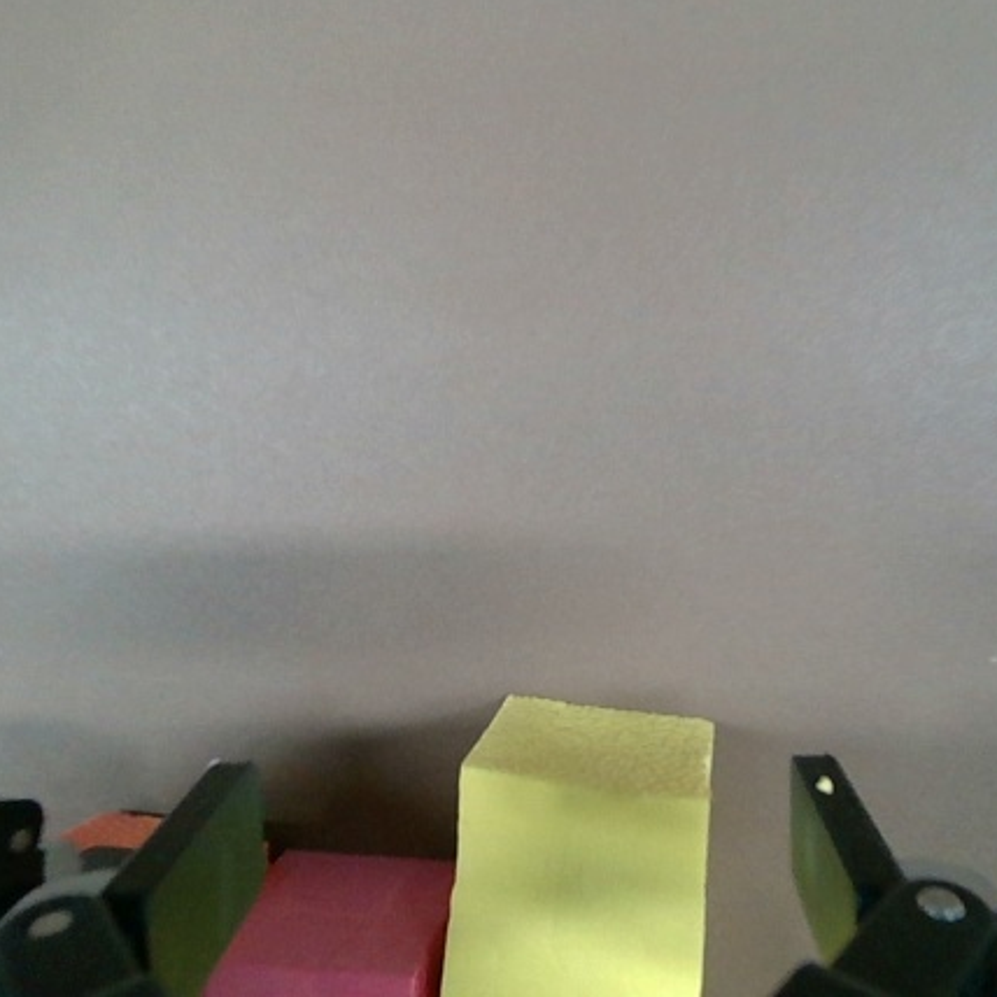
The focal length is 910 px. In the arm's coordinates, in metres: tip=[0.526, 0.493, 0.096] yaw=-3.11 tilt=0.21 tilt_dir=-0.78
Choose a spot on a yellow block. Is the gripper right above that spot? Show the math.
Yellow block: at (585, 846)
Where the gripper would land: (595, 660)
Offset right in the image: about 0.005 m
Offset up in the image: about -0.028 m
Image right, in the arm's axes = (cos(yaw), sin(yaw)) = (cos(-3.11), sin(-3.11)) = (-1.000, -0.032)
Image up, in the arm's axes = (-sin(yaw), cos(yaw)) = (0.032, -1.000)
Move = offset right * image right + offset up * image up = 0.005 * (-1.000, -0.032) + (-0.028) * (0.032, -1.000) = (-0.006, 0.028) m
New position = tip + move = (0.526, 0.493) + (-0.006, 0.028) = (0.520, 0.521) m
Length of the move = sqrt((-0.006)^2 + 0.028^2) = 0.029 m
Lined up (within 0.02 m)? 0.029 >= 0.02, so no
